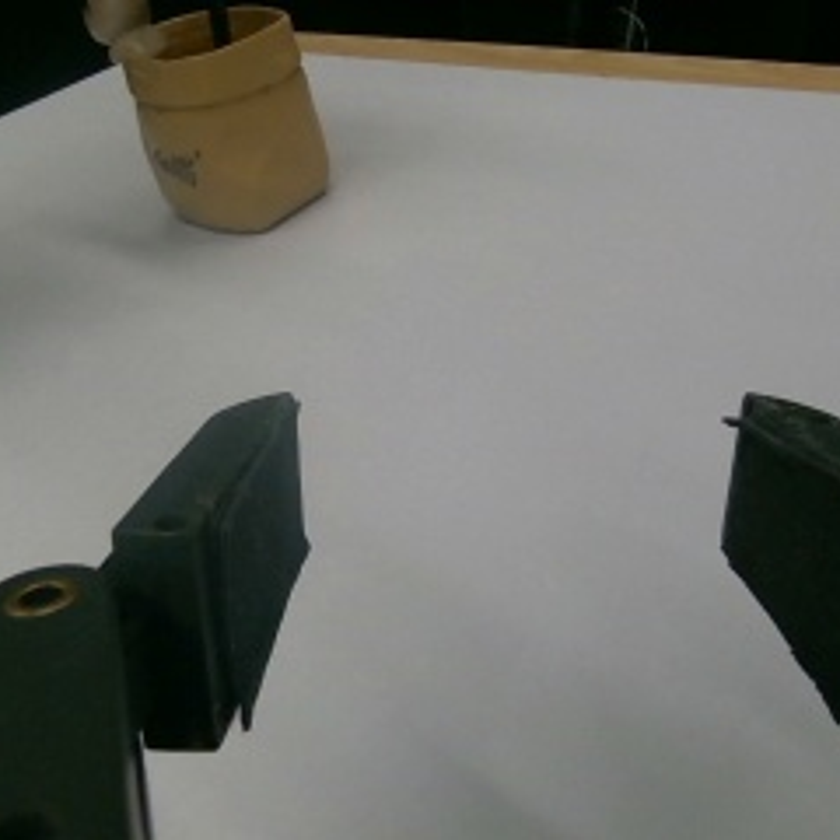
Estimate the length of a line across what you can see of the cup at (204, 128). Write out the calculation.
True size: about 7.7 cm
Endpoints: (144, 148), (310, 95)
Size in the image = sqrt((310 - 144)^2 + (148 - 95)^2) = 174 px
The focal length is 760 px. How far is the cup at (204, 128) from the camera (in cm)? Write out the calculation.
Depth = focal length * true size / size in the image = 760 * 7.7 / 174 = 33.6 cm
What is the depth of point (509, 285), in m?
0.279
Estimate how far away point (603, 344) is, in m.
0.245
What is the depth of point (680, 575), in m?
0.176
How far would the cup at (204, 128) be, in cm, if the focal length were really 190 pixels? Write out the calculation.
Depth = focal length * true size / size in the image = 190 * 7.7 / 174 = 8.4 cm
